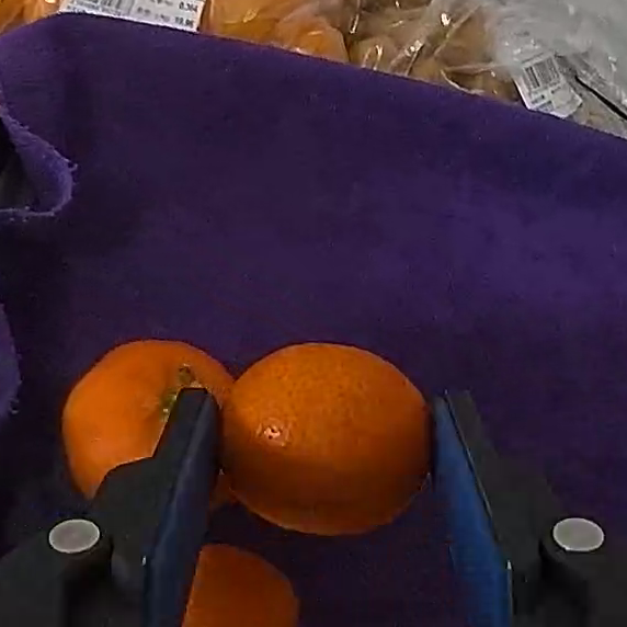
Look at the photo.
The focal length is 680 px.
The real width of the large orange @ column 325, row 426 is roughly 3.5 cm.
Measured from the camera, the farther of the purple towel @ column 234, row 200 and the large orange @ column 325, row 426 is the purple towel.
